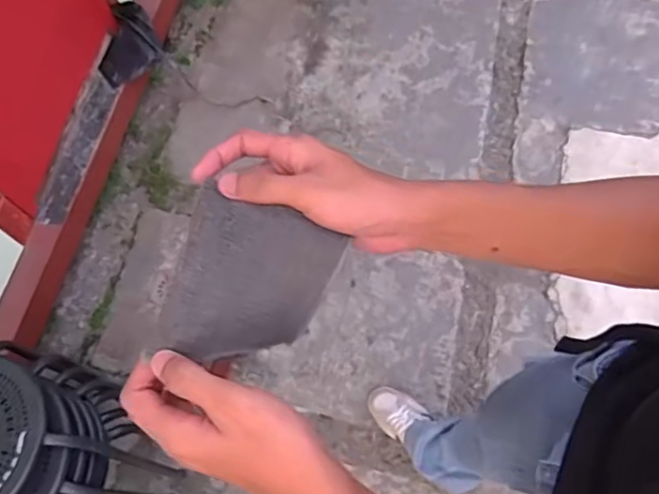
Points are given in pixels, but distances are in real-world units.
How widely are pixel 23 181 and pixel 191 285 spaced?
1.555 m

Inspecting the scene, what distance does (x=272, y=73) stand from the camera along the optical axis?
193.6 cm

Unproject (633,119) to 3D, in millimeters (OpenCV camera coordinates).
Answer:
(923, -388, 1743)

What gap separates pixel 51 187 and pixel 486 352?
4.141ft

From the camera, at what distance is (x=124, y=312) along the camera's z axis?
1637 mm

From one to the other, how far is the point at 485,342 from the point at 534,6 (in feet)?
3.877

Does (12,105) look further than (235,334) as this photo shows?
Yes

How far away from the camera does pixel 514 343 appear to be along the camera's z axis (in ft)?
4.962

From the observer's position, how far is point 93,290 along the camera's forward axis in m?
1.676

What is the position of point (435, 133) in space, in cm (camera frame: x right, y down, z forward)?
(33.0, -35.4, 179.1)

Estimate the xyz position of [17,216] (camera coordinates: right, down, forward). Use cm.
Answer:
(-79.2, -7.9, 146.6)

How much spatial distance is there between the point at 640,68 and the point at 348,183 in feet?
5.882

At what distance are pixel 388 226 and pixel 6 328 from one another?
1.445 meters

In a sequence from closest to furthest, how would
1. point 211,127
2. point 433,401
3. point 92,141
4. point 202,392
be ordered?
point 202,392 → point 433,401 → point 92,141 → point 211,127

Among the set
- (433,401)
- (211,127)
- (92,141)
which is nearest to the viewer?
(433,401)

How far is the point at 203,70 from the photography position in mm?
1943

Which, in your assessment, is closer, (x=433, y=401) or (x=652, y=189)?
(x=652, y=189)

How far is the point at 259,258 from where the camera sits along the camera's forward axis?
1.333 feet

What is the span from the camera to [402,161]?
1752 millimetres

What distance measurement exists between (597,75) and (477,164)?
0.490 m

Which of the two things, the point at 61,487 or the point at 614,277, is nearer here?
the point at 614,277

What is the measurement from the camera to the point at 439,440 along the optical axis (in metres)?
1.260

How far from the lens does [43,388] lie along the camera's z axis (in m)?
0.985
